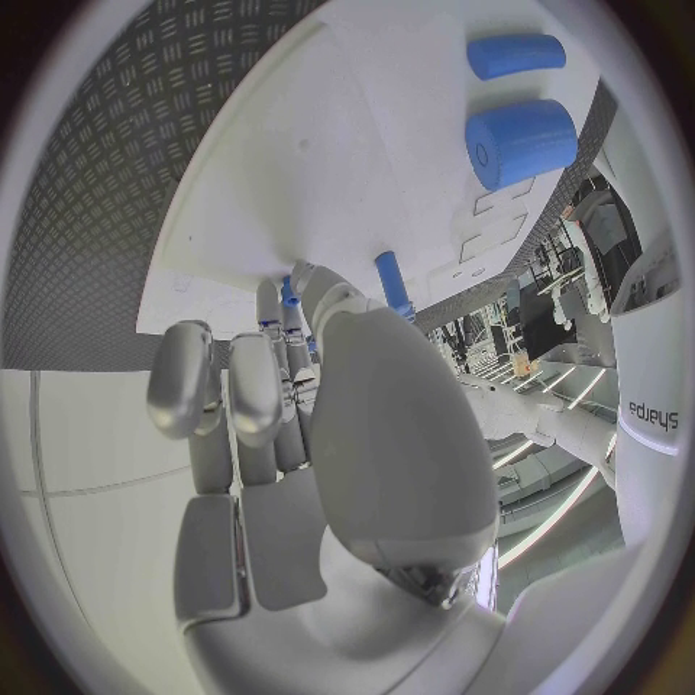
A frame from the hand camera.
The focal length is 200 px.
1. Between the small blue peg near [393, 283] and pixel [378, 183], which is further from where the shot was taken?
The small blue peg near [393, 283].
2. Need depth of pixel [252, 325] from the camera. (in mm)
208mm.
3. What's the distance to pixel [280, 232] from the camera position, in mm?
100mm.
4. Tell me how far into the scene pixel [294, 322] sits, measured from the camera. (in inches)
5.5in.
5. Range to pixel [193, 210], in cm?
6.9cm.
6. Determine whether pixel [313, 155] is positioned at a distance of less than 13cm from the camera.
Yes.
